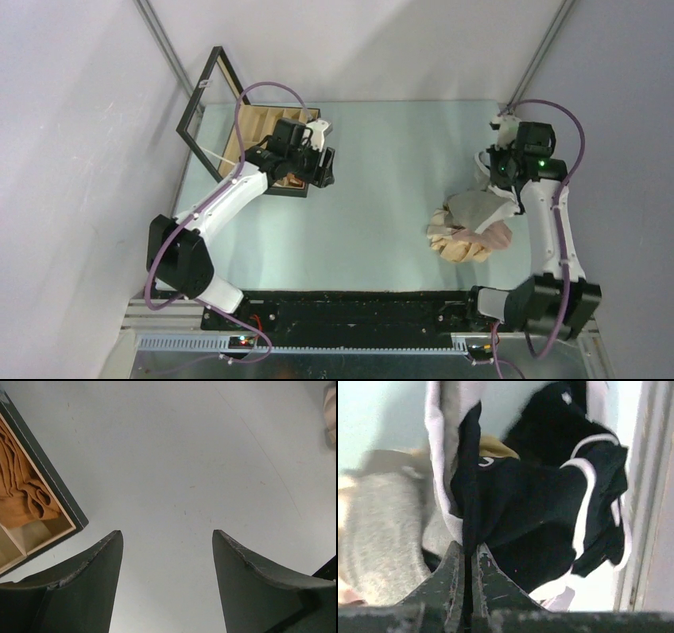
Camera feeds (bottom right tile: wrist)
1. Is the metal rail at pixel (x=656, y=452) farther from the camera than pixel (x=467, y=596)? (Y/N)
Y
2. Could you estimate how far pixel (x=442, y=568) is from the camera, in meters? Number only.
0.10
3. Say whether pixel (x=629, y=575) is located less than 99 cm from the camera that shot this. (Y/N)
Y
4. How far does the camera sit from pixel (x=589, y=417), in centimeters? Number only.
34
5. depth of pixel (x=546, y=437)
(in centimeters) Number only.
32
